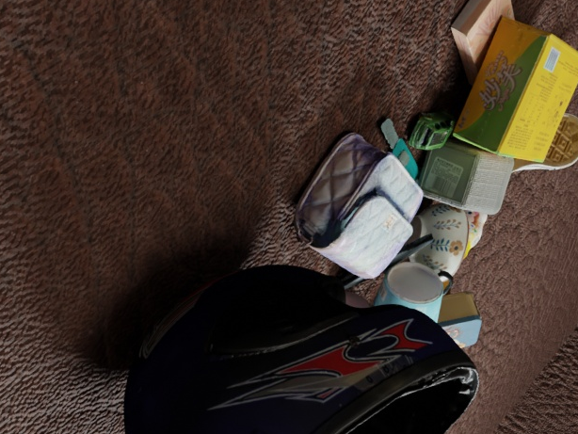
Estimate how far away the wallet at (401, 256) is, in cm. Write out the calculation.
Edge pixels: (339, 281), (433, 240)
Actual span ≈ 13.5 cm
Apparent span = √((433 − 339)² + (281 − 240)²) = 103 px
Focal length ≈ 860 px
Depth = focal length × actual span ÷ apparent span = 860 × 13.5 ÷ 103 = 112.7 cm
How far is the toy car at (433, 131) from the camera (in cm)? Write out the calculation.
Edge pixels: (411, 131), (452, 131)
Actual span ≈ 5.2 cm
Apparent span = 452 − 411 = 41 px
Depth = focal length × actual span ÷ apparent span = 860 × 5.2 ÷ 41 = 109.1 cm
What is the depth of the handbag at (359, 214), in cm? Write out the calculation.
Edge pixels: (396, 156), (330, 260)
Actual span ≈ 14.1 cm
Apparent span = √((396 − 330)² + (260 − 156)²) = 123 px
Depth = focal length × actual span ÷ apparent span = 860 × 14.1 ÷ 123 = 98.6 cm
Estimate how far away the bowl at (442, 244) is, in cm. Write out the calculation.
Edge pixels: (439, 204), (439, 274)
Actual span ≈ 10.0 cm
Apparent span = 274 − 204 = 70 px
Depth = focal length × actual span ÷ apparent span = 860 × 10.0 ÷ 70 = 122.9 cm
